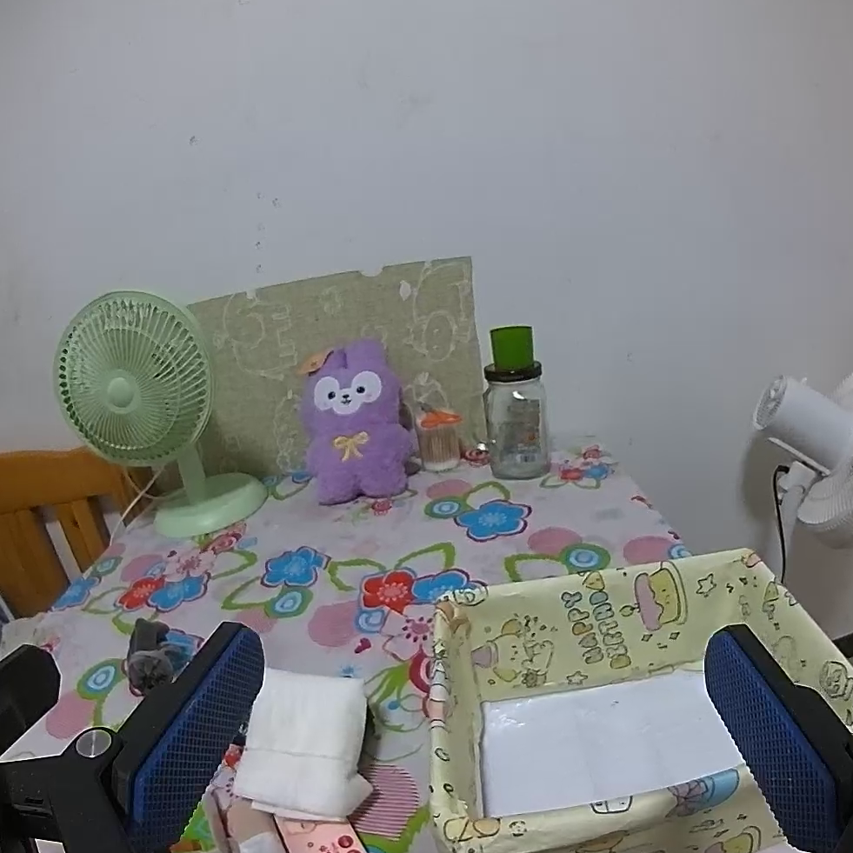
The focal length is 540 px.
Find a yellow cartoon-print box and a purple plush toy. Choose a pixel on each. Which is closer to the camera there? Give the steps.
Yellow cartoon-print box: at (644, 716), depth ≈ 30.1 cm
Purple plush toy: at (353, 424), depth ≈ 66.2 cm
Depths: 30.1 < 66.2
Closer to the camera: yellow cartoon-print box
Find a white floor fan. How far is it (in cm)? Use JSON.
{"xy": [849, 450], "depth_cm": 64.5}
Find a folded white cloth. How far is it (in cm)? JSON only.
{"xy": [305, 737], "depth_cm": 26.5}
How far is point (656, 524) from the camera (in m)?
0.540
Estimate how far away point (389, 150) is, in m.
0.640
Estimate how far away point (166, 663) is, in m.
0.360
